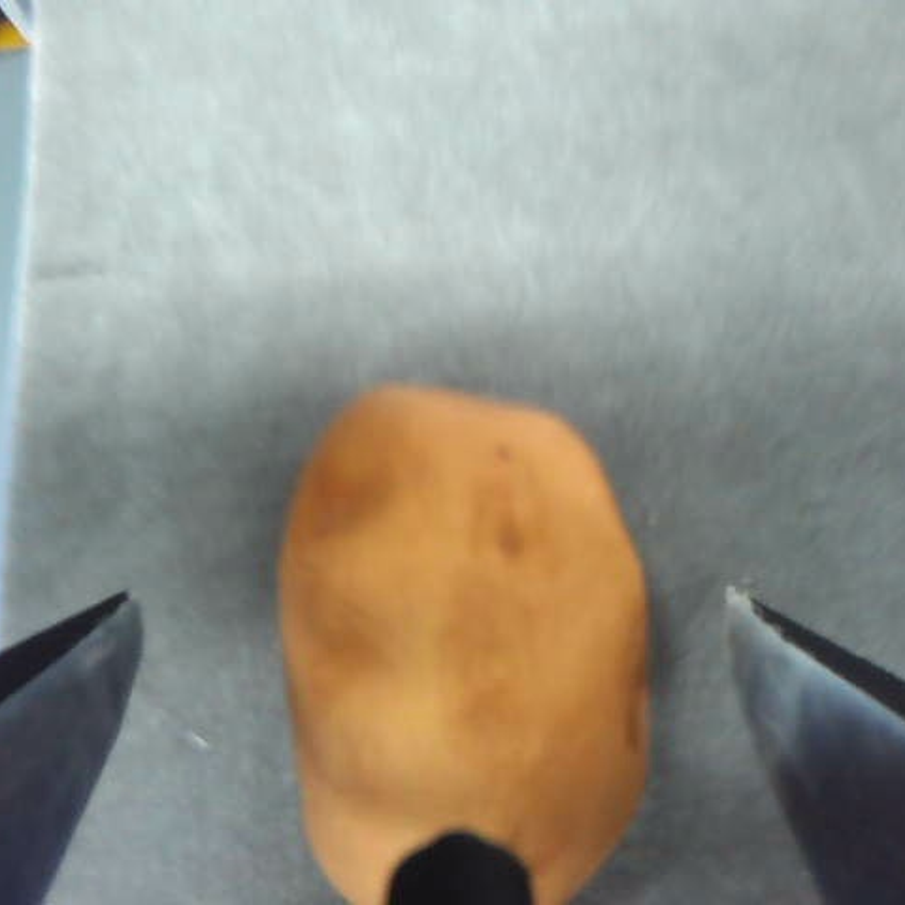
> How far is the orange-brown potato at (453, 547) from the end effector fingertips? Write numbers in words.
Two centimetres
